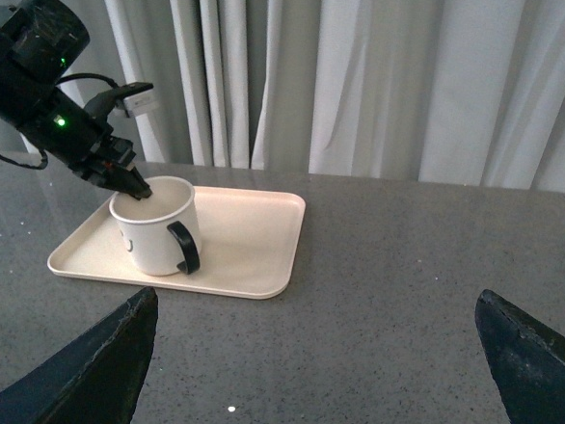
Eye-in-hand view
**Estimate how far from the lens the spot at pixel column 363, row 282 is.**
0.448 m

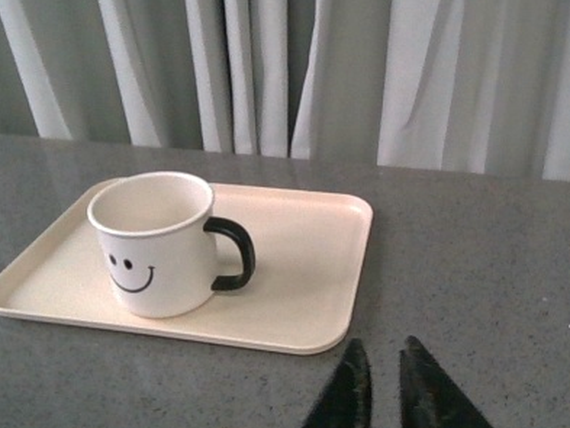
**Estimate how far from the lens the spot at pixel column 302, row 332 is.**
0.446 m

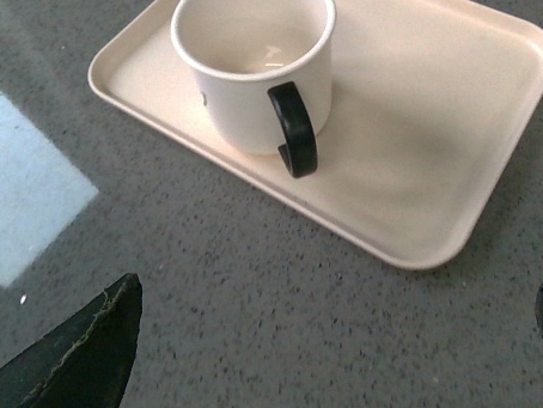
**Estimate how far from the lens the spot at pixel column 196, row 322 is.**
0.282 m

